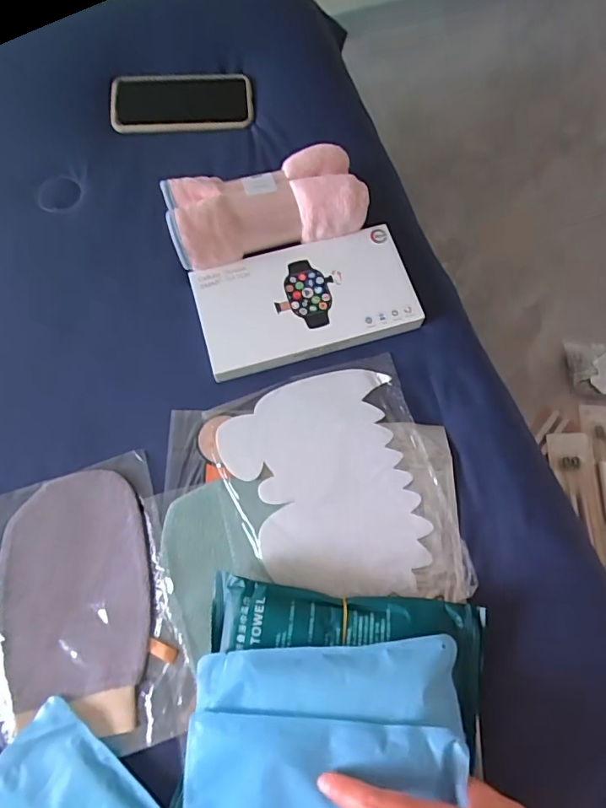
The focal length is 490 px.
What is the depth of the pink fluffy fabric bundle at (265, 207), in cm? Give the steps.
Edges: (168, 231), (365, 184)
Real span across the view ≈ 19.7 cm
Span in the image = √((365 − 168)² + (231 − 184)²) = 203 px
Distance = focal length × real span / span in the image = 490 × 19.7 / 203 = 47.6 cm
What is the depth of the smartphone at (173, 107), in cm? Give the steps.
Edges: (110, 106), (253, 102)
Real span across the view ≈ 16.2 cm
Span in the image = √((253 − 110)² + (106 − 102)²) = 143 px
Distance = focal length × real span / span in the image = 490 × 16.2 / 143 = 55.5 cm
